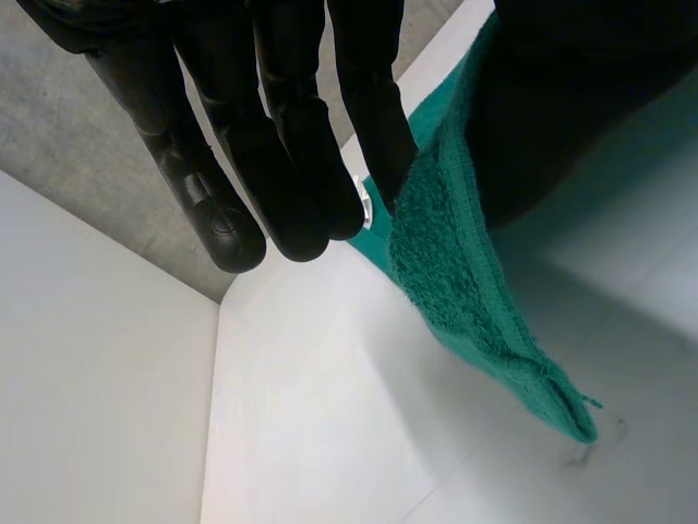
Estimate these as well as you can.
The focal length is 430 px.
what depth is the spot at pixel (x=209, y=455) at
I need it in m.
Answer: 0.389 meters
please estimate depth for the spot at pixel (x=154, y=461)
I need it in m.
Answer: 0.364 meters
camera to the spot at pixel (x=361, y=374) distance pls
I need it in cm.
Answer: 26.9 centimeters
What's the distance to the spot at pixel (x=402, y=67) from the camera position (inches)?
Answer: 25.1 inches
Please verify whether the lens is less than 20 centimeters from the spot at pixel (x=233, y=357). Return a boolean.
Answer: false
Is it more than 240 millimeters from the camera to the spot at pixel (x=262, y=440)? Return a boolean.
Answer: true
